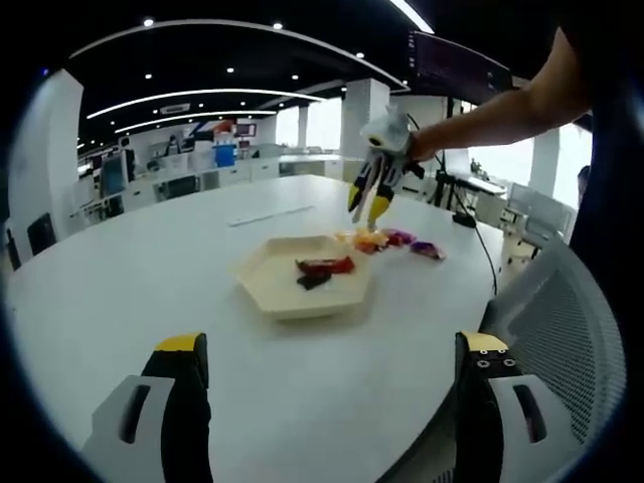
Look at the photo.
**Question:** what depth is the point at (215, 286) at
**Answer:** approx. 308mm

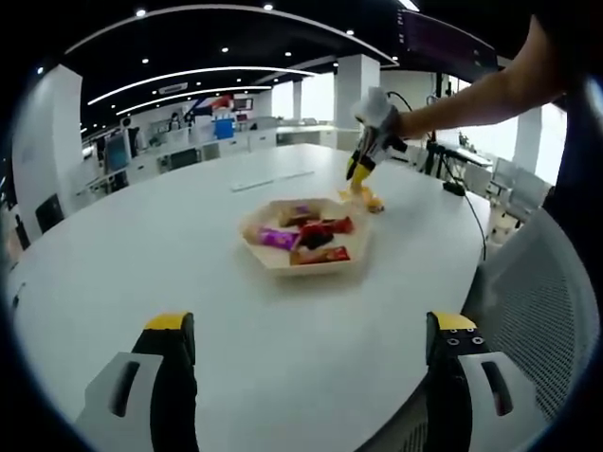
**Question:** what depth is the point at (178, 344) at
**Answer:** approx. 66mm

